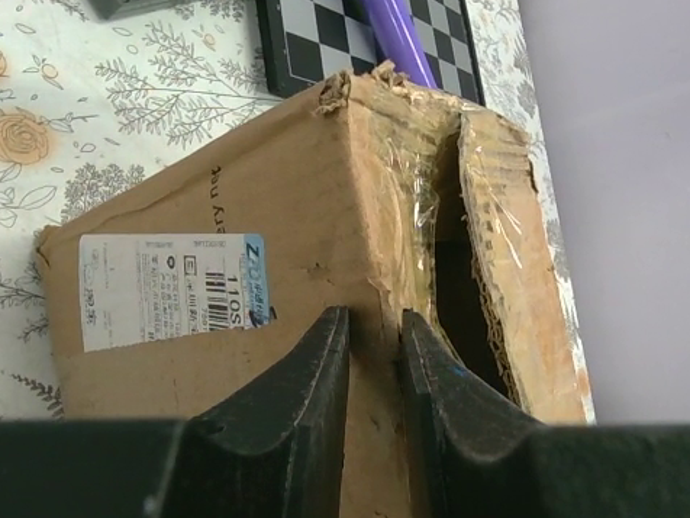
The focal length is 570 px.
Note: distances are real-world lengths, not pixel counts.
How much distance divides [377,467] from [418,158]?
85 mm

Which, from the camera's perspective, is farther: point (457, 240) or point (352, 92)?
point (457, 240)

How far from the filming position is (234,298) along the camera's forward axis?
0.18 m

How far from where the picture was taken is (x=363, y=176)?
0.478 ft

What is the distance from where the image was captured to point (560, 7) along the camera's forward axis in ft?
2.76

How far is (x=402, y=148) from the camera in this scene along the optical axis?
0.524 ft

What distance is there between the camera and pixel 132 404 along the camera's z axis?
0.22m

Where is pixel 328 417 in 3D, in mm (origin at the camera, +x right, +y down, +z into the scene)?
(-2, 22, 80)

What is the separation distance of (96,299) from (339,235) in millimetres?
136

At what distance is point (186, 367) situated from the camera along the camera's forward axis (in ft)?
0.64

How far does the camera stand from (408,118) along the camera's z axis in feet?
0.53

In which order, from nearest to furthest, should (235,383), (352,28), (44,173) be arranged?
1. (235,383)
2. (44,173)
3. (352,28)

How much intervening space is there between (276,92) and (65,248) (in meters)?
0.21

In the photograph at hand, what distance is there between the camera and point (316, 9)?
1.478 feet

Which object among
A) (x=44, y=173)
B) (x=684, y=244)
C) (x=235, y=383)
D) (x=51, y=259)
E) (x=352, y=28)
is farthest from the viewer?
(x=684, y=244)

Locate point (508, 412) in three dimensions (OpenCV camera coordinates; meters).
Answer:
(0.024, 0.022, 0.081)

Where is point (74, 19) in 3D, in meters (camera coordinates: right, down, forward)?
(-0.152, -0.135, 0.327)

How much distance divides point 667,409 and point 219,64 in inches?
27.85

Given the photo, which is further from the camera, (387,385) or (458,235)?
(458,235)

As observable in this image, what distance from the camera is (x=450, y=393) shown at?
89 millimetres

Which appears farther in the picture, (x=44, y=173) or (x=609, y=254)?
(x=609, y=254)

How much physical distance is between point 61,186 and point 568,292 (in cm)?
68.8
